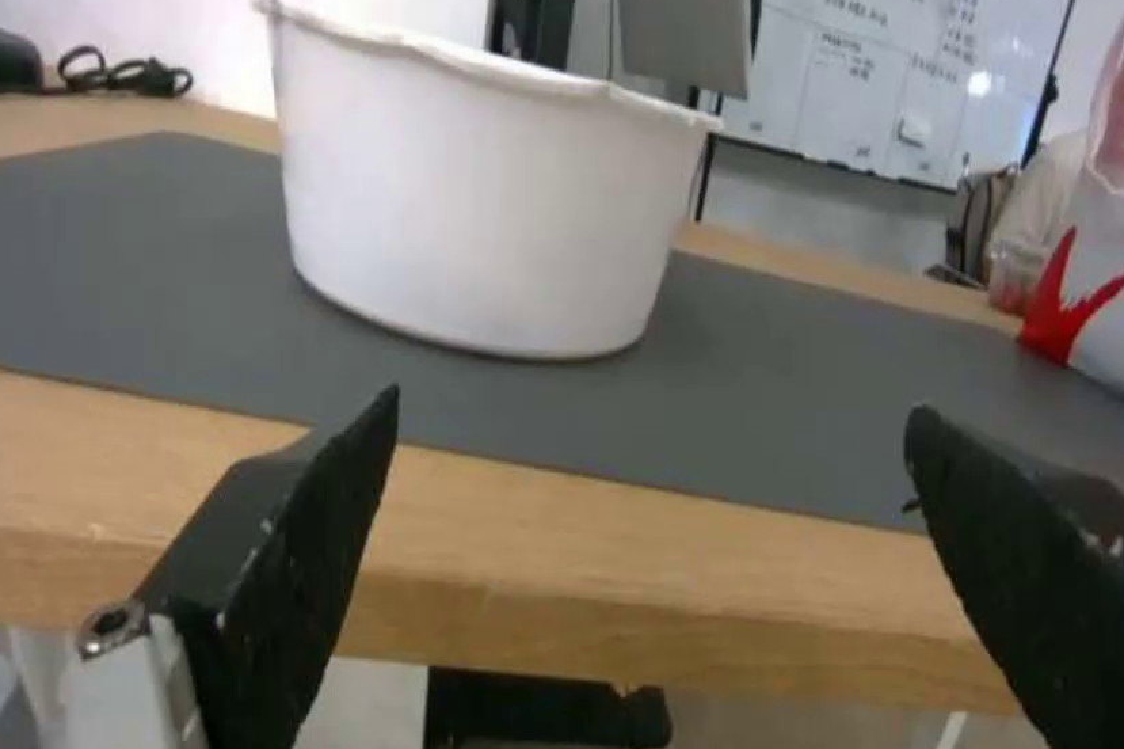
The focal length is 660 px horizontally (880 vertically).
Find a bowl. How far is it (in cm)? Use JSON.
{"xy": [479, 200], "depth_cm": 25.8}
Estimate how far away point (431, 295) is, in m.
0.275
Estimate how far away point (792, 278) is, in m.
0.616
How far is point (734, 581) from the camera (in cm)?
21.0
